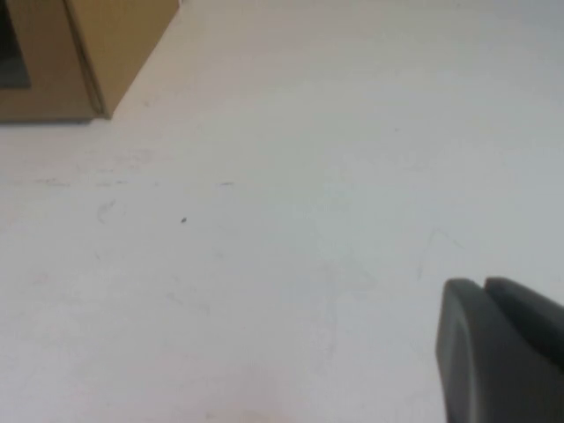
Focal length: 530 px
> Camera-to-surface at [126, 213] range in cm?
approx. 37.0 cm
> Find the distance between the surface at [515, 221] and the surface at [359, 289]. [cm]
approx. 11.7 cm
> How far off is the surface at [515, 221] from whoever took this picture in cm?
approx. 33.9 cm
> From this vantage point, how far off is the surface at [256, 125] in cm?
approx. 45.5 cm
